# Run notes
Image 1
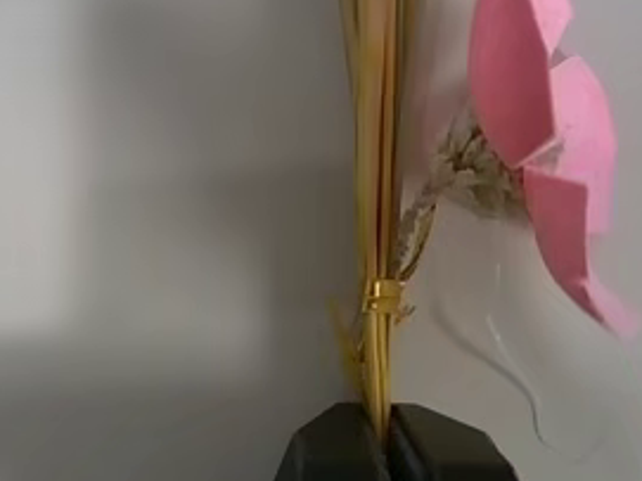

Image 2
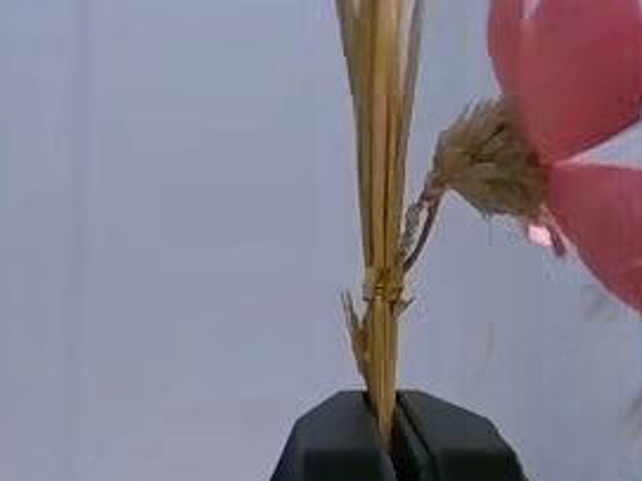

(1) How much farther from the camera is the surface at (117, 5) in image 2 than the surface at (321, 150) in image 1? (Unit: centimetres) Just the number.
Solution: 50.2
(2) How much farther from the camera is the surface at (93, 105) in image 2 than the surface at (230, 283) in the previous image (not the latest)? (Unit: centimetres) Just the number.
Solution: 49.7
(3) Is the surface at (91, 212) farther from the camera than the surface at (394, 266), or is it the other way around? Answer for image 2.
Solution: surface at (91, 212)
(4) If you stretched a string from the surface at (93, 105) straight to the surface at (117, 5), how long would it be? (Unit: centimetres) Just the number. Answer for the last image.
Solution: 6.5
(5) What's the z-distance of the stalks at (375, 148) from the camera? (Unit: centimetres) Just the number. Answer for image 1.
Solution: 10.8
